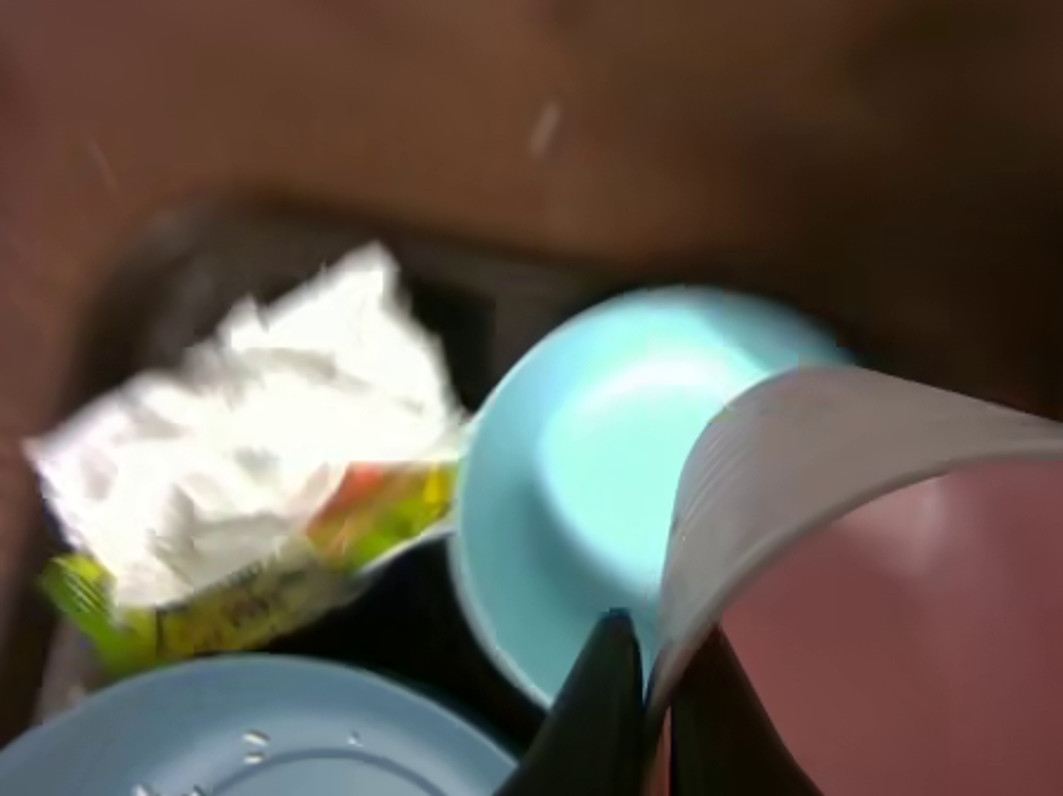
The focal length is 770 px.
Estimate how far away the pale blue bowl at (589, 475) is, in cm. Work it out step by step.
Actual size ≈ 11.6 cm
Edge pixels: (489, 657), (724, 294)
Size in the image = √((724 - 489)² + (657 - 294)²) = 432 px
Depth = focal length × actual size / size in the image = 770 × 11.6 / 432 = 20.7 cm
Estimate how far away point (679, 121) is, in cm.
26.8
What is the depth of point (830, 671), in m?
0.131
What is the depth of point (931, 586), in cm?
13.5
